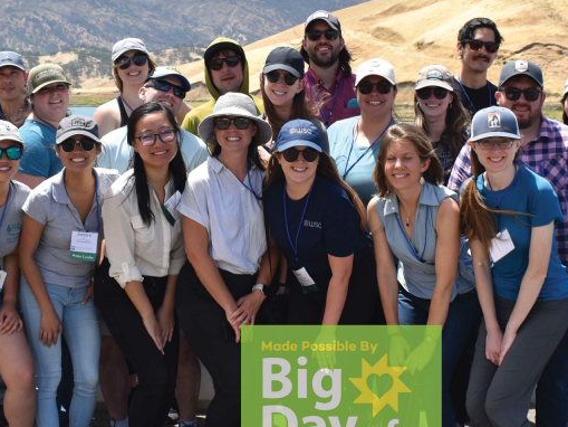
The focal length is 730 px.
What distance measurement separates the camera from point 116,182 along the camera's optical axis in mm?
3970

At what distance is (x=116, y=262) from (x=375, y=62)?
6.16 feet

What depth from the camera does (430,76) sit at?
4.27 m

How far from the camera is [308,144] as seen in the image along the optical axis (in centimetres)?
366

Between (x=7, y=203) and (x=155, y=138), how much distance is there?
89 centimetres

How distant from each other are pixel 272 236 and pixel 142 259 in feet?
2.40

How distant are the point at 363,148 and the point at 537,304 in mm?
1348

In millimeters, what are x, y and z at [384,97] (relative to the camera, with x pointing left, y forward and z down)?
(-597, 4305, -686)

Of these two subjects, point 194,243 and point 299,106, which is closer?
point 194,243

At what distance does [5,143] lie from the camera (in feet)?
12.6

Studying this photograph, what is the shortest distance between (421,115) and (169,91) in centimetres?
157

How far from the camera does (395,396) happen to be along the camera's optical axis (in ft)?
11.9

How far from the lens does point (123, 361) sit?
453 centimetres

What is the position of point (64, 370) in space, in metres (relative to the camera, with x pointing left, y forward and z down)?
(1.32, 4.43, 0.94)

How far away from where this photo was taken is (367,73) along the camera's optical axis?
14.1 feet

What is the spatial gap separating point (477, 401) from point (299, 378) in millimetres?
894

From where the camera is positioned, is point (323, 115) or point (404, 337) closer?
point (404, 337)

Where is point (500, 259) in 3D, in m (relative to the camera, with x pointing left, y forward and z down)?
(-1.09, 3.64, 0.23)

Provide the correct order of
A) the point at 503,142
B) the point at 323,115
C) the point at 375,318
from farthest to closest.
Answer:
1. the point at 323,115
2. the point at 375,318
3. the point at 503,142

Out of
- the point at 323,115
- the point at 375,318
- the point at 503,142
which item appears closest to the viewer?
the point at 503,142

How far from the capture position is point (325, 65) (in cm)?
511

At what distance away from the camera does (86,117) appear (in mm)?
3855

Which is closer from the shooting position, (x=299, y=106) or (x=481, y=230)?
(x=481, y=230)
